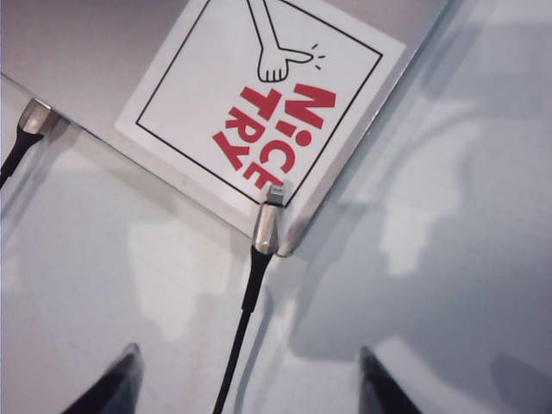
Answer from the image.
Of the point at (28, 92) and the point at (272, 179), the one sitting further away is the point at (28, 92).
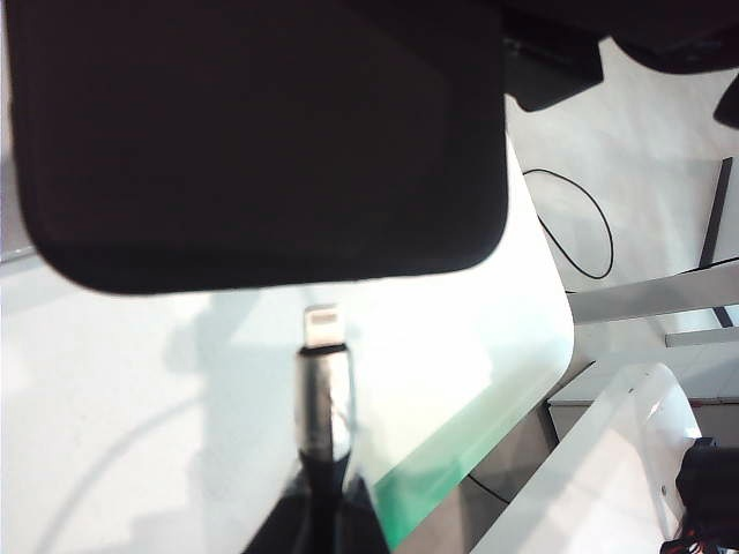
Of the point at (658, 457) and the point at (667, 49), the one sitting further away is the point at (658, 457).
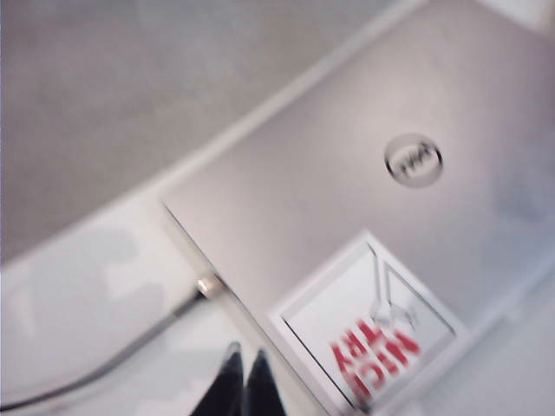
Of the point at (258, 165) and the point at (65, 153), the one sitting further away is the point at (65, 153).
